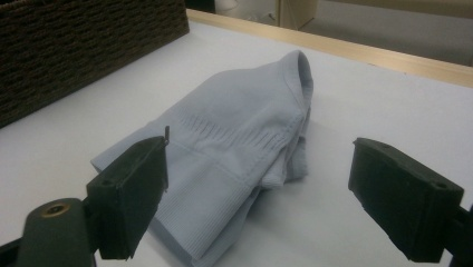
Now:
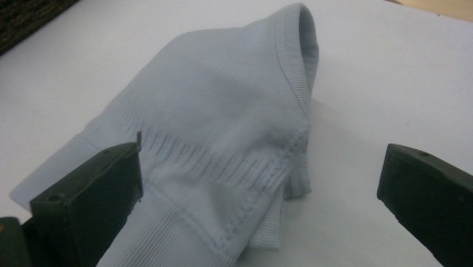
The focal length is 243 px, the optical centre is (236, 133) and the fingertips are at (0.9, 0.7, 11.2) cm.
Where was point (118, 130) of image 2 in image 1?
[173, 122]
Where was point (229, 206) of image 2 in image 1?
[249, 157]
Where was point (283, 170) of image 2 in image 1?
[286, 139]
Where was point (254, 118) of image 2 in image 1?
[267, 109]
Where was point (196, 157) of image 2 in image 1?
[228, 134]
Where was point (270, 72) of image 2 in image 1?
[278, 86]
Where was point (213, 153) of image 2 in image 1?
[239, 131]
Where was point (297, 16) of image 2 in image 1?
[296, 56]
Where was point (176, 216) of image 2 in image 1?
[212, 165]
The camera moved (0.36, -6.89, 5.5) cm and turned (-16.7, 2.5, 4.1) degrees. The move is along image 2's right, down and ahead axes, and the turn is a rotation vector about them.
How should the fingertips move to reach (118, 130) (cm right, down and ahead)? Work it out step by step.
Same point in image 1: (173, 122)
Lens distortion: small
Without the rotation = (173, 122) rotated by (16.7, -2.5, -4.1) degrees = (154, 53)
Disparity in y = 53 - 130 = -77 px
Pixels from centre = 53 - 133 = -80 px
Depth = (focal length * move down - pixels from centre * move ahead) / disparity = (243 * (-6.89) - (-80) * 5.5) / (-77) = (-1674.27 - (-440)) / (-77) = -1234.27 / (-77) = 16.0 cm
Right of the camera = (x - centre x) * depth / focal length = (118 - 236) * 16.0 / 243 = -7.8 cm
Down from the camera = (y - centre y) * depth / focal length = (130 - 133) * 16.0 / 243 = -0.2 cm
Offset = (right, down, depth) - fingertips = (-7.8, -0.2, 16.0) - (0.9, 0.7, 11.2) = (-8.7, -0.9, 4.8) cm
Would closing now pinch that exact spot? no
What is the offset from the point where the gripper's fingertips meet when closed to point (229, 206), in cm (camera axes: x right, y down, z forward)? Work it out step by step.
Same point in image 1: (249, 157)
Lens distortion: small
Without the rotation = (249, 157) rotated by (16.7, -2.5, -4.1) degrees = (238, 85)
Disparity in y = 85 - 206 = -121 px
Pixels from centre = 85 - 133 = -48 px
Depth = (focal length * move down - pixels from centre * move ahead) / disparity = (243 * (-6.89) - (-48) * 5.5) / (-121) = (-1674.27 - (-264)) / (-121) = -1410.27 / (-121) = 11.7 cm
Right of the camera = (x - centre x) * depth / focal length = (229 - 236) * 11.7 / 243 = -0.3 cm
Down from the camera = (y - centre y) * depth / focal length = (206 - 133) * 11.7 / 243 = 3.5 cm
Offset = (right, down, depth) - fingertips = (-0.3, 3.5, 11.7) - (0.9, 0.7, 11.2) = (-1.2, 2.8, 0.5) cm
Would closing now pinch that exact spot? no
